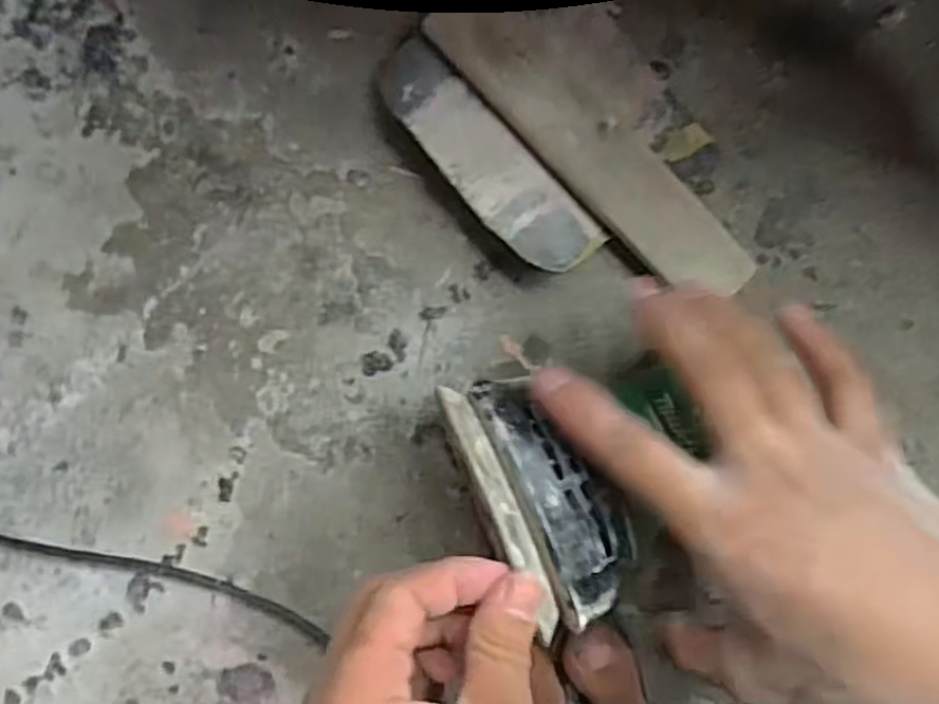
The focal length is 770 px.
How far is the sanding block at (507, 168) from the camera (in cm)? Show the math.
Opposite edges: (388, 59), (578, 265)
True span ≈ 14.0 cm
Span in the image = √((578 - 388)² + (265 - 59)²) = 280 px
Depth = focal length · true span / span in the image = 770 · 14.0 / 280 = 38.5 cm
